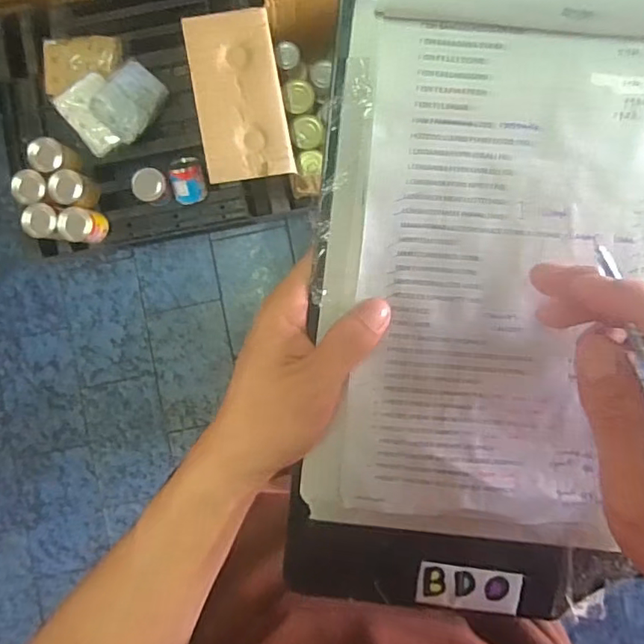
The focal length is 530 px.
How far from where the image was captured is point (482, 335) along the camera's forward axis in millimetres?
287

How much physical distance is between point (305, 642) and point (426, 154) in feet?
0.90

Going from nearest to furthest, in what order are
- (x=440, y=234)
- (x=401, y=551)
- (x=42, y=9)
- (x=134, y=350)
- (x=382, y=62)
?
(x=382, y=62) < (x=440, y=234) < (x=401, y=551) < (x=42, y=9) < (x=134, y=350)

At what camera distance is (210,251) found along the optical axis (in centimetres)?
134.9

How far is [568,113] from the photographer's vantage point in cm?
25.3

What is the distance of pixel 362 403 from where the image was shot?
295mm

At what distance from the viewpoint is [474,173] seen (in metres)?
0.26

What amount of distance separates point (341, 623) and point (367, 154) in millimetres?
269

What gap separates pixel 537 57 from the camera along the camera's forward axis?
0.24m

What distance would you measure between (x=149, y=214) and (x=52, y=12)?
20.53 inches

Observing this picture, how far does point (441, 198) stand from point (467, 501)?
0.17m

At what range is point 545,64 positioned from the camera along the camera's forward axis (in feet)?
0.80

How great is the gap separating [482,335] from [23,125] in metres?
1.28

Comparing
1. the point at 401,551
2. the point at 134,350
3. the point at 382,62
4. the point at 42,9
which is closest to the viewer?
the point at 382,62

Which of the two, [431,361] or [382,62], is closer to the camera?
[382,62]

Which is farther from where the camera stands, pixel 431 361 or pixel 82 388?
pixel 82 388

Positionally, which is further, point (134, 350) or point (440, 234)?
point (134, 350)

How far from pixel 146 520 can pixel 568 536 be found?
9.22 inches

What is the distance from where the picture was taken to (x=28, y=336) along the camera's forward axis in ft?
4.51

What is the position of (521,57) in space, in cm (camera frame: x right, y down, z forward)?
(9.4, -12.6, 24.2)

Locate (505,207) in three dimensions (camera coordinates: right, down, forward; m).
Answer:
(0.091, -0.059, 0.265)

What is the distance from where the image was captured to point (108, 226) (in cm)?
117.9

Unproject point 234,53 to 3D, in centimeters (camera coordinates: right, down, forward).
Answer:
(-14.7, -45.5, 83.0)
